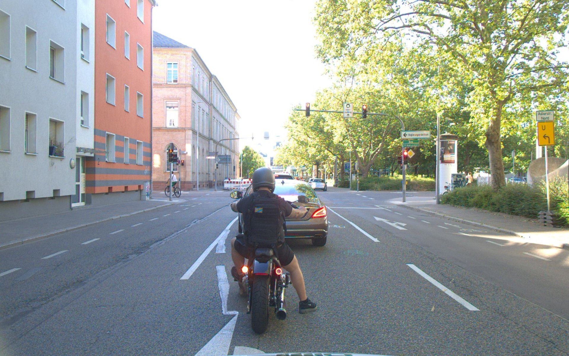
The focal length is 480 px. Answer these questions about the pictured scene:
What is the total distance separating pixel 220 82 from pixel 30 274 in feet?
192

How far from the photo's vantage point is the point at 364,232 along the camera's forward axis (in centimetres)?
1338

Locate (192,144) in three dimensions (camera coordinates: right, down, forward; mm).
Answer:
(-9839, -2951, 48636)

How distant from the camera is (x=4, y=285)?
7.02 meters

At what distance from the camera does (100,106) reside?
22.4 m

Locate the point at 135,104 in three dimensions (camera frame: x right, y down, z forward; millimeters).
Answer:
(-8922, -3917, 27790)

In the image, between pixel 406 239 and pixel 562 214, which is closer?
pixel 406 239

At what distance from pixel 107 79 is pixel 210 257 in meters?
18.1

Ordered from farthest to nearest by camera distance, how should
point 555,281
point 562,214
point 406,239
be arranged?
point 562,214 > point 406,239 > point 555,281

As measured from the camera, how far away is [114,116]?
24283 millimetres

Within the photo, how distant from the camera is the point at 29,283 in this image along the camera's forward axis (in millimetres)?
7043

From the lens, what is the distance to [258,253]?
4.93 meters

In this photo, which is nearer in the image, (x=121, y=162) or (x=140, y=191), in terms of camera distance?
(x=121, y=162)

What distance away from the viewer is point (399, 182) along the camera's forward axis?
2055 inches

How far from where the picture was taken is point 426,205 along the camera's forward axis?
2571 cm

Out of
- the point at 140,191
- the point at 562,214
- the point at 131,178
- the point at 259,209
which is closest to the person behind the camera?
the point at 259,209

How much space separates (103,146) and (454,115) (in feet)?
147

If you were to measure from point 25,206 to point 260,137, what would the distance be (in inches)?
1436

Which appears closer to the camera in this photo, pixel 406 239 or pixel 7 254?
pixel 7 254

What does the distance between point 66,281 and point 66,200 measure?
1321 centimetres

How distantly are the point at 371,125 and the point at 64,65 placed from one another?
44491 mm

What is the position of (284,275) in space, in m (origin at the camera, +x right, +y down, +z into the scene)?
(-0.05, 0.93, 4.64)

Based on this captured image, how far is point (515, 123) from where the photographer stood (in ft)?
88.2
